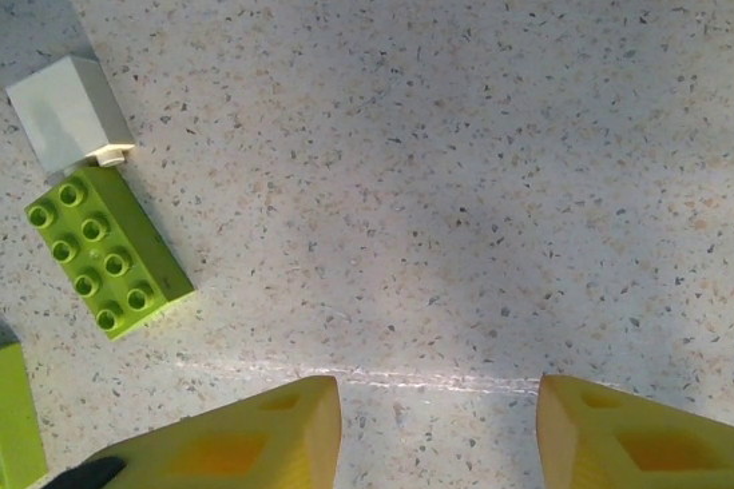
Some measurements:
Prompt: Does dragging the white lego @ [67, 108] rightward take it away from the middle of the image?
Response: No

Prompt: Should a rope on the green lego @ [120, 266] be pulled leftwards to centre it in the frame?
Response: No

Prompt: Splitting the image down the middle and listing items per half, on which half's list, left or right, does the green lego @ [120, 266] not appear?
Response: Right

